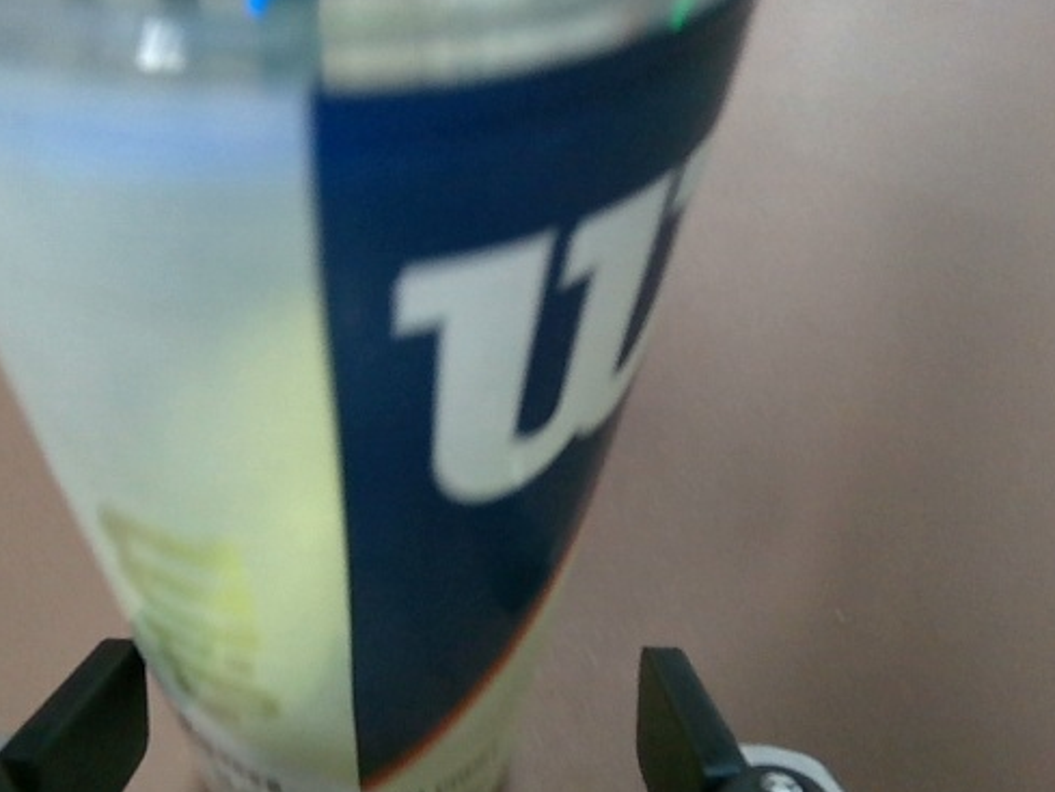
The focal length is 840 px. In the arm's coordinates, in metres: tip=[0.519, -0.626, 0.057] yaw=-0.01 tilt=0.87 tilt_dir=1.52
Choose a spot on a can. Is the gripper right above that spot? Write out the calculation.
Can: pixel (376, 396)
Spot straight below the gripper: (394, 696)
Offset right in the image ≈ 0.000 m
Offset up in the image ≈ -0.012 m (measured in the arm's xy plane; from this camera angle, the point appears above the landing spot)
Image right, in the arm's axes = (cos(yaw), sin(yaw)) = (cos(-0.01), sin(-0.01)) = (1.000, -0.010)
Image up, in the arm's axes = (-sin(yaw), cos(yaw)) = (0.010, 1.000)
Move = offset right * image right + offset up * image up = 0.000 * (1.000, -0.010) + (-0.012) * (0.010, 1.000) = (0.000, -0.012) m
Goal = tip + move = (0.519, -0.626) + (0.000, -0.012) = (0.519, -0.638) m
Distance to move = sqrt(0.000^2 + (-0.012)^2) = 0.012 m
Lined up (within 0.02 m)? 0.012 < 0.02, so yes
